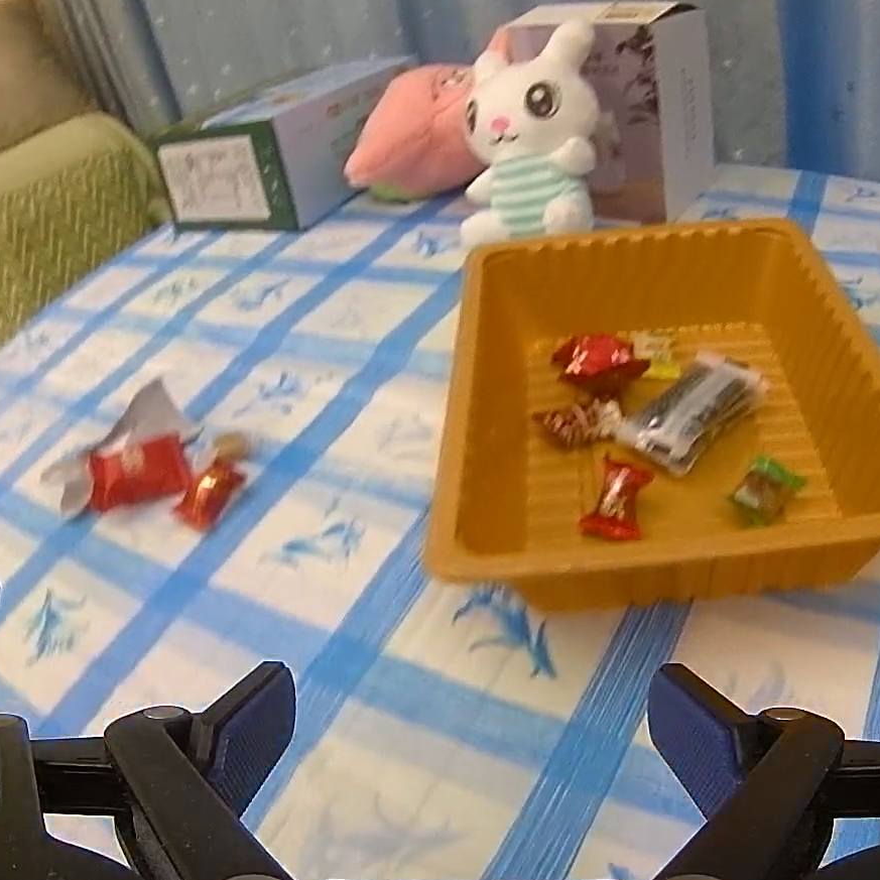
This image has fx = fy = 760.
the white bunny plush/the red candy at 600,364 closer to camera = red candy
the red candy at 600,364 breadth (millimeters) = 43
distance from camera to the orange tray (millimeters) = 456
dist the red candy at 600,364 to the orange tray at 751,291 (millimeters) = 135
